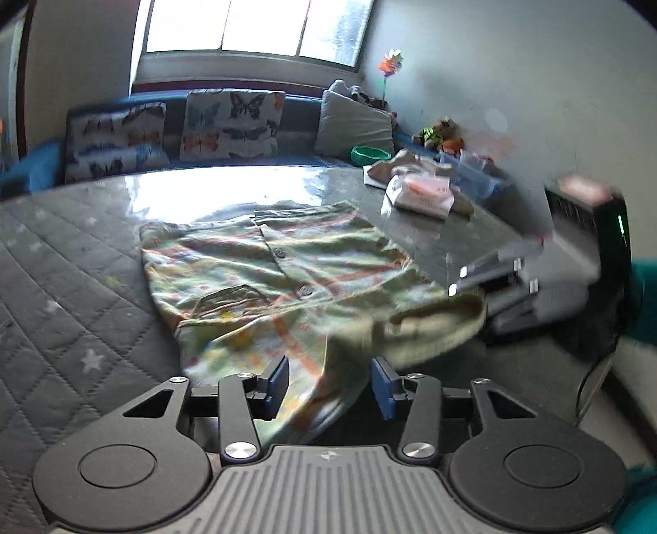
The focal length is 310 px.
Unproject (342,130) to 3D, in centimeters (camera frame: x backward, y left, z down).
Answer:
(-187.8, -8.3, -107.5)

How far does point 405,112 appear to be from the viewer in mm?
2212

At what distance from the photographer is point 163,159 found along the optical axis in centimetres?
137.4

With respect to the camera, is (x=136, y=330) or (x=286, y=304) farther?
(x=286, y=304)

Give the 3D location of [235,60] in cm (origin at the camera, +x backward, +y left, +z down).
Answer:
(-190.4, 78.6, -187.9)

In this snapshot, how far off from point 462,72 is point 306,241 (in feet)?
7.164

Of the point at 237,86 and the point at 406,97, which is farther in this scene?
the point at 406,97

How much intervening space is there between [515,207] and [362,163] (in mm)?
1005

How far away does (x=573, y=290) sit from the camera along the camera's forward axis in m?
0.166

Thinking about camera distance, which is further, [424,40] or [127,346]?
[424,40]

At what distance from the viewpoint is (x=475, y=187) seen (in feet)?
5.178

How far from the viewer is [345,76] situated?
2.468 m

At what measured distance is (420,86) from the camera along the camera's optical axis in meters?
2.002

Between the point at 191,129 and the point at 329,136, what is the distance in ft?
2.963

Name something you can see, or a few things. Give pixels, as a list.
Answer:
- quilted bed (61, 255)

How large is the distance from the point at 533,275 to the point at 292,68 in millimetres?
2815

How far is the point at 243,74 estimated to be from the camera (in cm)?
201.0

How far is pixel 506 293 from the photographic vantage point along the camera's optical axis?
0.204 metres
